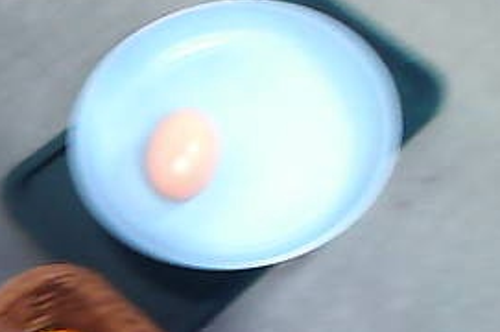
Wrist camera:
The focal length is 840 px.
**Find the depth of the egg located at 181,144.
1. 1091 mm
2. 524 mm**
2

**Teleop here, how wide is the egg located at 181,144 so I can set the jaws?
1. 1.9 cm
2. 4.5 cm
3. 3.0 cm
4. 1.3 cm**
2

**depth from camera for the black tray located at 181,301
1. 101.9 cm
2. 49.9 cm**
2

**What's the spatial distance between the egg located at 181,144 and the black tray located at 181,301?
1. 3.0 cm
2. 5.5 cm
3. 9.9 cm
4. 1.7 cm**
3

